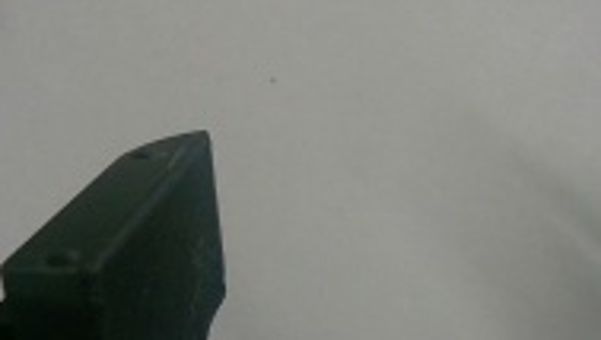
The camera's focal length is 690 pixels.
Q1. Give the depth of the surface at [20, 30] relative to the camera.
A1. ~26.8 cm

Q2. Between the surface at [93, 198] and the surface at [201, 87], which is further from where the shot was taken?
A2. The surface at [201, 87]

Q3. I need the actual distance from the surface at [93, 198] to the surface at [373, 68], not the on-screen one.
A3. ~11.4 cm

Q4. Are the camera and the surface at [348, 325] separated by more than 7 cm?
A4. Yes

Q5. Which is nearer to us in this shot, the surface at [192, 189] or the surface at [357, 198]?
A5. The surface at [192, 189]

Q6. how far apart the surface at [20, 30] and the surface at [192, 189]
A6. ~19.6 cm

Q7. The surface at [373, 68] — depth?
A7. ~19.0 cm

